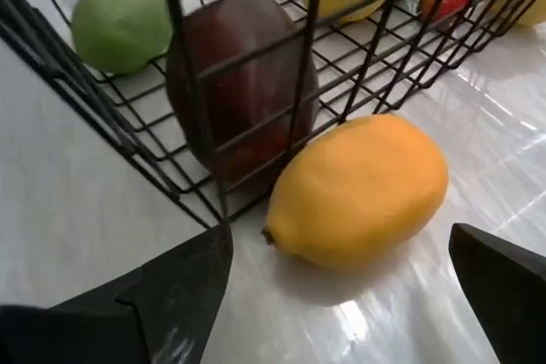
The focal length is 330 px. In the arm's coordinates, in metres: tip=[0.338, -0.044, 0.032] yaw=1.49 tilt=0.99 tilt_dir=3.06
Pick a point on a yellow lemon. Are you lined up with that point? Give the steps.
Yellow lemon: pixel (358, 192)
Where the gripper would land if it went straight down: (341, 240)
Error right in the picture ≈ 0.006 m
Error up in the picture ≈ 0.015 m
Picture right, in the arm's axes = (cos(yaw), sin(yaw)) = (cos(1.49), sin(1.49)) = (0.081, 0.997)
Picture up, in the arm's axes = (-sin(yaw), cos(yaw)) = (-0.997, 0.081)
Move = error right · picture right + error up · picture up = 0.006 · (0.081, 0.997) + 0.015 · (-0.997, 0.081) = (-0.014, 0.007) m
New position = tip + move = (0.338, -0.044) + (-0.014, 0.007) = (0.324, -0.037) m
Distance to move = √((-0.014)² + 0.007²) = 0.016 m
Lined up (within 0.02 m)? 0.016 < 0.02, so yes
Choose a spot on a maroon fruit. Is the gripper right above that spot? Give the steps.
Maroon fruit: pixel (237, 91)
Where the gripper would land if it went straight down: (341, 240)
Error right in the picture ≈ -0.036 m
Error up in the picture ≈ 0.043 m
Picture right, in the arm's axes = (cos(yaw), sin(yaw)) = (cos(1.49), sin(1.49)) = (0.081, 0.997)
Picture up, in the arm's axes = (-sin(yaw), cos(yaw)) = (-0.997, 0.081)
Move = error right · picture right + error up · picture up = -0.036 · (0.081, 0.997) + 0.043 · (-0.997, 0.081) = (-0.046, -0.032) m
New position = tip + move = (0.338, -0.044) + (-0.046, -0.032) = (0.292, -0.076) m
Distance to move = √((-0.046)² + (-0.032)²) = 0.056 m
Lined up (within 0.02 m)? 0.056 ≥ 0.02, so no
